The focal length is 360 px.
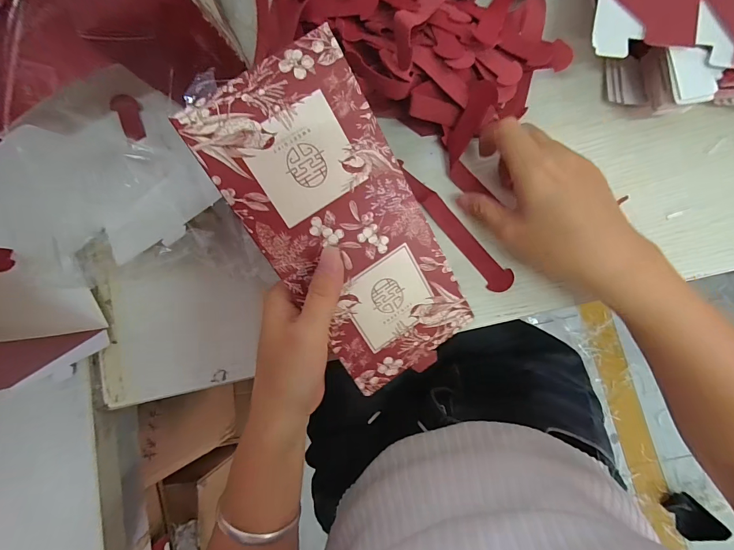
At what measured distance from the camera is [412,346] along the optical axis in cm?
26.1

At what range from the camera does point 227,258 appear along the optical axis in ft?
0.90

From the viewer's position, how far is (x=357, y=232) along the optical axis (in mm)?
227

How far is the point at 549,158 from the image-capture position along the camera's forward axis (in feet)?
0.72

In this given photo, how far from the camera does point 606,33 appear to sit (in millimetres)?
244

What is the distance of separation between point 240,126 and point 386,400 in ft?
0.99

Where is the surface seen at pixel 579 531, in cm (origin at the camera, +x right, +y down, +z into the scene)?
(13.9, 16.8, 23.6)

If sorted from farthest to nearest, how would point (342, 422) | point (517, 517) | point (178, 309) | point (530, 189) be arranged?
point (342, 422) → point (178, 309) → point (517, 517) → point (530, 189)

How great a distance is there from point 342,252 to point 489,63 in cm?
16.9

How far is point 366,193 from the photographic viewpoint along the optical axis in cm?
22.4

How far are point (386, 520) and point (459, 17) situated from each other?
378mm

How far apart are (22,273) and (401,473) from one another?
325 mm

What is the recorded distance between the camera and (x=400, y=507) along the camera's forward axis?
278 mm

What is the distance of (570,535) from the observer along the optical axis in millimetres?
234

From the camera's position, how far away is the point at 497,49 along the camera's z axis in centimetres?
25.7

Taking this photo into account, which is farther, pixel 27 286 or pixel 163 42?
pixel 27 286

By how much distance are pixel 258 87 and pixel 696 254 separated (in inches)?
12.65

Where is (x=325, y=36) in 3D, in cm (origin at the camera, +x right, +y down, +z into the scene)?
(-2.3, -13.1, 19.8)

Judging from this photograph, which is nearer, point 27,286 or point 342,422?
point 27,286

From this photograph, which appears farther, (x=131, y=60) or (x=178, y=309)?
(x=178, y=309)

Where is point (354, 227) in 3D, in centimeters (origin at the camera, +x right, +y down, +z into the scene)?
(-0.8, -3.0, 22.6)

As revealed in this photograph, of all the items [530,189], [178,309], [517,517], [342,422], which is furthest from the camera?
[342,422]

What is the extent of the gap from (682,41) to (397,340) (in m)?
0.28
